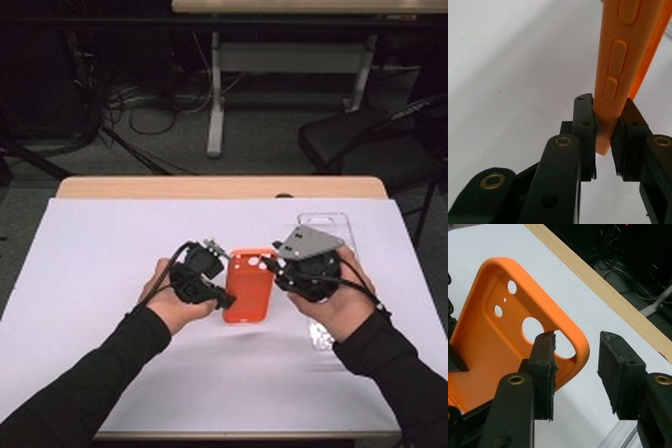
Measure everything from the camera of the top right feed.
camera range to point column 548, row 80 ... 190 millimetres
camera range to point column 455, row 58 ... 191 millimetres
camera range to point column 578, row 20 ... 206 millimetres
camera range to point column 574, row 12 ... 207 millimetres
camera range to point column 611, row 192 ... 171 millimetres
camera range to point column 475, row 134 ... 178 millimetres
